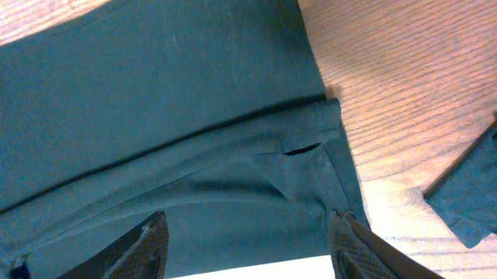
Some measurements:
gripper approach offset of the dark fabric @ (461, 198) (inches) = 4
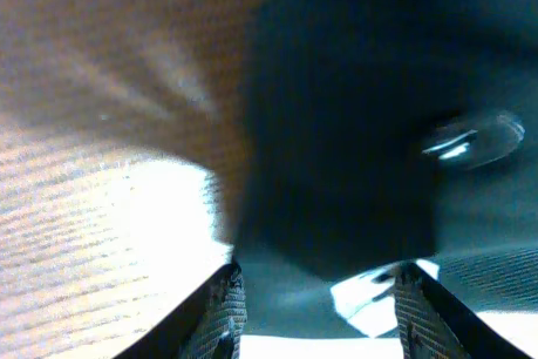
gripper approach offset of the small shiny button @ (479, 136) (inches) = 2
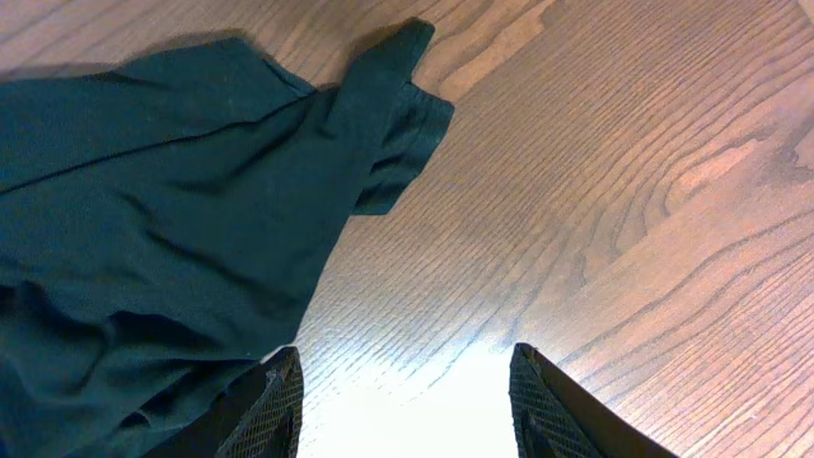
gripper approach offset of the fabric @ (191, 167) (inches) = 9
